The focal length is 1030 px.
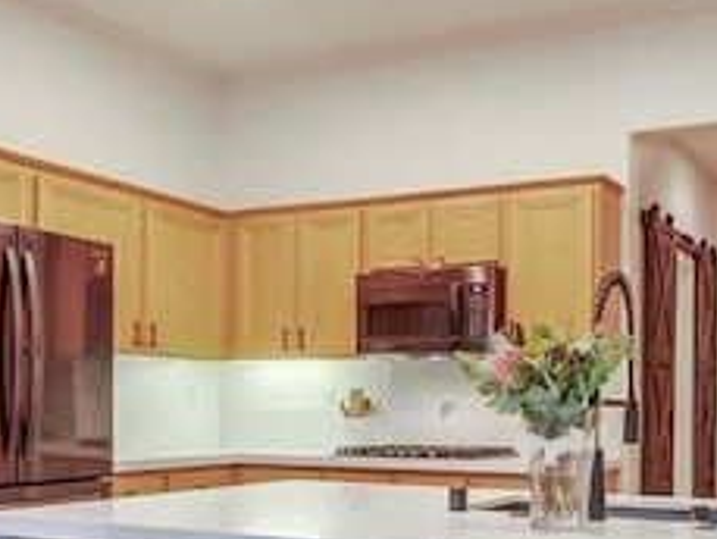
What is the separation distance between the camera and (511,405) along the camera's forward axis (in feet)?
6.77

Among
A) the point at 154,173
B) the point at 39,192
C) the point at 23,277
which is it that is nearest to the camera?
the point at 23,277

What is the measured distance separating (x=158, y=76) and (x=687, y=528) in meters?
4.64

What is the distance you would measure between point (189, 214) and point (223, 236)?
281 millimetres

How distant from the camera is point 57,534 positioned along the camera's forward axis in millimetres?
2185

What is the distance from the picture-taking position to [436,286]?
503 centimetres

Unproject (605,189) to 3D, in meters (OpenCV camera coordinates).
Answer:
(1.17, -0.37, 4.86)

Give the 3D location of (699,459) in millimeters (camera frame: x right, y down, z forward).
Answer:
(2384, 1311, 6855)

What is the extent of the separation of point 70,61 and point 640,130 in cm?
280

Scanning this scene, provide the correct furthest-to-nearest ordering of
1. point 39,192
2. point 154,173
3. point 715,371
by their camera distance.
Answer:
point 715,371
point 154,173
point 39,192

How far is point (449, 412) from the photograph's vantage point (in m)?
5.47

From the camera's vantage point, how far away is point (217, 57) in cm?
606

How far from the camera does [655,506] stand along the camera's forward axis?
2381mm

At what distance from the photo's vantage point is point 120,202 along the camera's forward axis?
5.35 metres

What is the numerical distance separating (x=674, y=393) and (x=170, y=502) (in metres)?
4.40

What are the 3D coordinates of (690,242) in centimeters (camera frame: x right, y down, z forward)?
(215, -18, 653)

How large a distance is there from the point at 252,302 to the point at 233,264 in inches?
9.5

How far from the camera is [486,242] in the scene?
5045 millimetres

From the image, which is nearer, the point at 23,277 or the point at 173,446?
the point at 23,277

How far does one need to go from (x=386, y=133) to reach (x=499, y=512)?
363 cm

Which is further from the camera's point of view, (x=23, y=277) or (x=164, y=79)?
(x=164, y=79)

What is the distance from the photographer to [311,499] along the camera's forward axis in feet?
8.71

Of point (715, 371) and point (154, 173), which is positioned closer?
point (154, 173)
